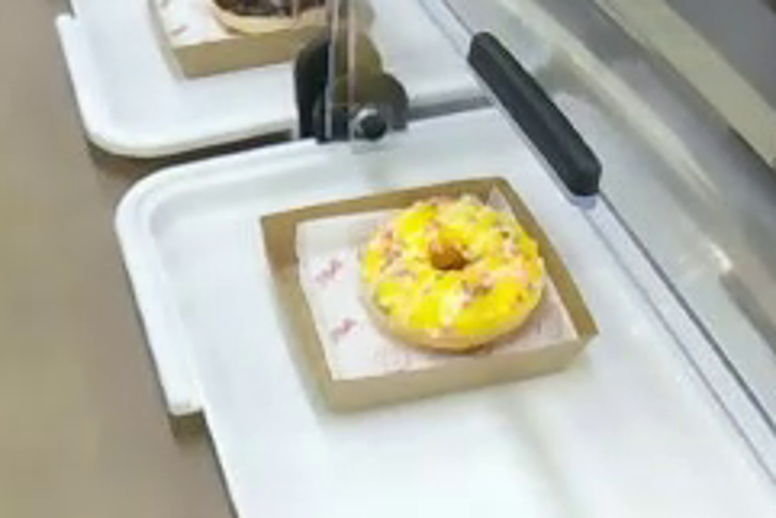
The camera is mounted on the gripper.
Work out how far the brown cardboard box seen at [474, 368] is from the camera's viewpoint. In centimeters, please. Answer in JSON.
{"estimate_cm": 56}

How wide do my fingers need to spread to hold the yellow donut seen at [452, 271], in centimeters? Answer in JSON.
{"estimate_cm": 9}

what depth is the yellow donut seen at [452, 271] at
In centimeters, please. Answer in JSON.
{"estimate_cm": 58}

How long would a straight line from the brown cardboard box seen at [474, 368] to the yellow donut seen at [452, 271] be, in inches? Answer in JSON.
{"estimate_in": 2}

